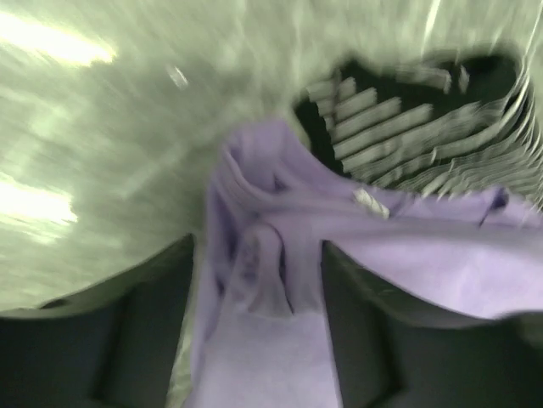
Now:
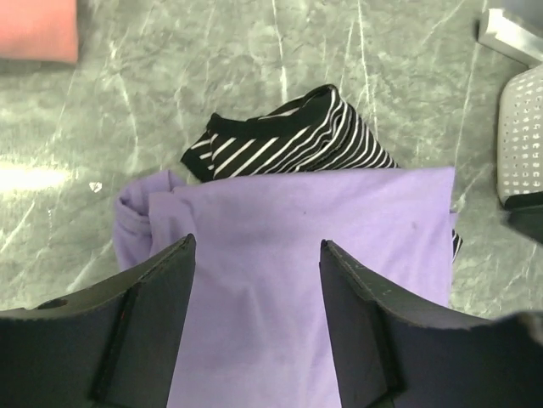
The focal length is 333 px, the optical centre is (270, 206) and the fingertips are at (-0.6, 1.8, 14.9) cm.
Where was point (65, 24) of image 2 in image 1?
out of view
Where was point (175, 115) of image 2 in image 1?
[294, 8]
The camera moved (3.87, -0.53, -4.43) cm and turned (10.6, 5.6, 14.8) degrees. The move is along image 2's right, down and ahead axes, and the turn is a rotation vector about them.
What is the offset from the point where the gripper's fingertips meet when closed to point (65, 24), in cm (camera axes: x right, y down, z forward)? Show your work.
Same point in image 1: out of view, so can't triangulate
Estimated depth ≈ 16.8 cm
Right of the camera ≈ -10.5 cm
Down from the camera ≈ -9.3 cm
Offset = (right, down, depth) - fingertips = (-10.5, -9.3, 16.8) - (-0.6, 1.8, 14.9) = (-9.9, -11.1, 1.9) cm
Would closing now pinch that exact spot? no
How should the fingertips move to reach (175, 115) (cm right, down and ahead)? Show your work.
Same point in image 1: (294, 8)
Lens distortion: small
With the camera's turn undone = (294, 8) rotated by (-10.6, -5.6, -14.8) degrees = (221, 87)
Disparity in x = 221 - 175 = 46 px
Pixels from centre = 221 - 270 = -49 px
Depth = (focal length × move right - pixels from centre × move ahead) / disparity = (333 × 3.87 - (-49) × (-4.43)) / 46 = (1288.71 - 217.07) / 46 = 1071.64 / 46 = 23.3 cm
Right of the camera = (x - centre x) × depth / focal length = (175 - 270) × 23.3 / 333 = -6.6 cm
Down from the camera = (y - centre y) × depth / focal length = (115 - 206) × 23.3 / 333 = -6.4 cm
Offset = (right, down, depth) - fingertips = (-6.6, -6.4, 23.3) - (-0.6, 1.8, 14.9) = (-6.0, -8.2, 8.4) cm
Would closing now pinch that exact spot? no
